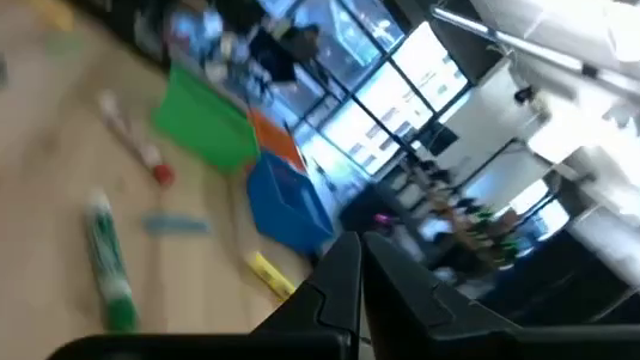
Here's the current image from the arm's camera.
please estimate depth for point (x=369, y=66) Around 4.163 meters.
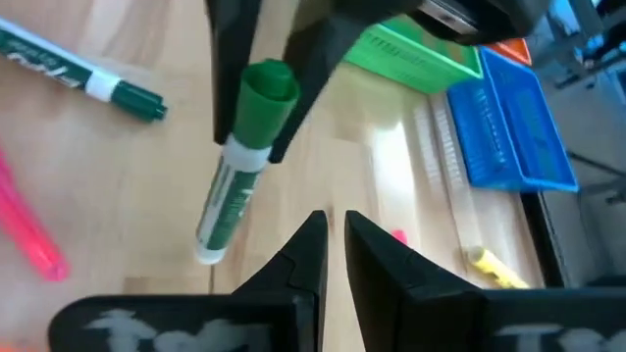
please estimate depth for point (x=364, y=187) Around 0.263 meters.
